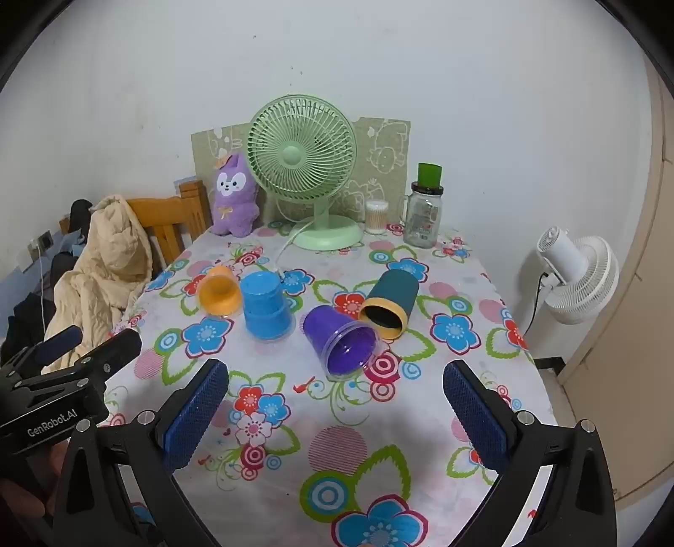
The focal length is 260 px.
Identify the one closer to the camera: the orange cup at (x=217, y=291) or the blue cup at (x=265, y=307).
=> The blue cup is closer to the camera.
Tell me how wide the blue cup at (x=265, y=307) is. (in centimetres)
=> Best guess: 5.8 cm.
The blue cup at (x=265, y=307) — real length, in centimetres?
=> Looks like 9.2 cm.
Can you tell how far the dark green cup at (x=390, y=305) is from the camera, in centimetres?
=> Depth: 31.9 cm.
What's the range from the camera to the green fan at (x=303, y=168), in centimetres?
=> 41.8 cm, roughly.
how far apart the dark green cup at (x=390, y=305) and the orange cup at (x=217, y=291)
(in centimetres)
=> 27.9 cm or so.
